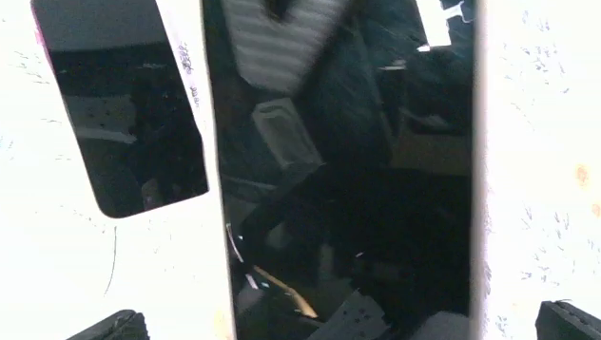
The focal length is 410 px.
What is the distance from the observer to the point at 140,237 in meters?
0.260

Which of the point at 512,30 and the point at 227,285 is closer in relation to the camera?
the point at 227,285

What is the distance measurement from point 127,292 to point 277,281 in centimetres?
9.3

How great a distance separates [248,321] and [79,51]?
201 mm

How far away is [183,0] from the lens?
0.304 m

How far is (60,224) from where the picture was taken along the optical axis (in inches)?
9.73

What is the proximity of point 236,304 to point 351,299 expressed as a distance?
0.086 meters

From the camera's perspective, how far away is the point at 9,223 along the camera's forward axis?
0.239 m

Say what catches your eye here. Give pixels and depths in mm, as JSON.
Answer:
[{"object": "phone", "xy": [351, 191], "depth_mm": 318}]

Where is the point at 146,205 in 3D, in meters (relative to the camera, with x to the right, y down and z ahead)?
(-0.094, 0.022, 0.259)

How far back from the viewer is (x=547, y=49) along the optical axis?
1.487ft

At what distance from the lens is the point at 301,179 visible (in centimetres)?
30.6

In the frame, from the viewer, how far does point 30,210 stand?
9.59 inches

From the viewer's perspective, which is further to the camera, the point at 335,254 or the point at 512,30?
the point at 512,30

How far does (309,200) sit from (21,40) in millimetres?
205

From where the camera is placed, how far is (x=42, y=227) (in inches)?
9.59

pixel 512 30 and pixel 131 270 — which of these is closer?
pixel 131 270

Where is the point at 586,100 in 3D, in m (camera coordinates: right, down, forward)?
(0.333, -0.082, 0.448)
